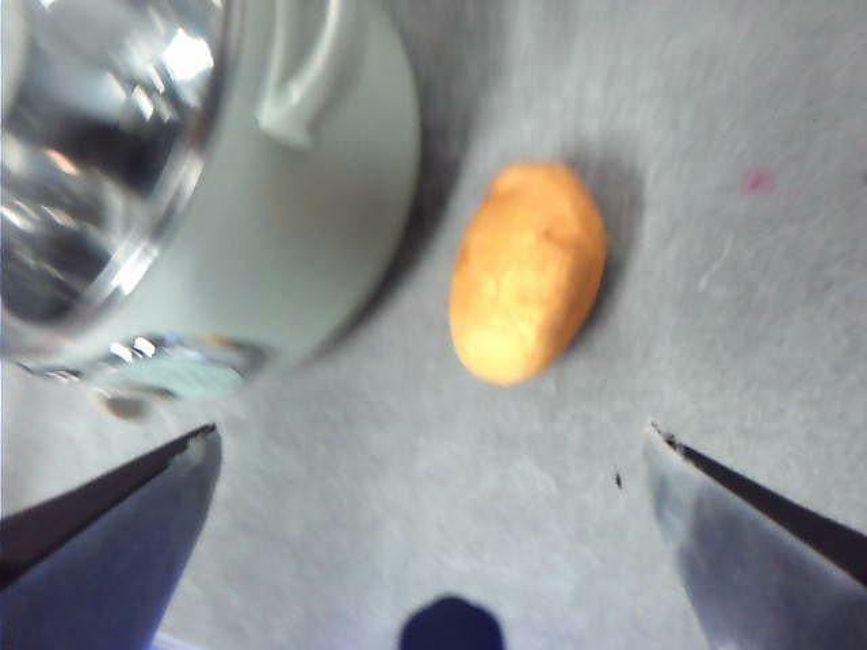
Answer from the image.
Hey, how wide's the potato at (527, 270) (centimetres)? Around 6.1 cm, I'd say.
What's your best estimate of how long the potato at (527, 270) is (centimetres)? Around 9.4 cm, longest side.
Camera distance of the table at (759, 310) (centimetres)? 23.9 cm.
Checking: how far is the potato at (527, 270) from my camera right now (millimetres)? Estimated at 233 mm.
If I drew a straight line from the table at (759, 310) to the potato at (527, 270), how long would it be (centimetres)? Roughly 9.2 cm.
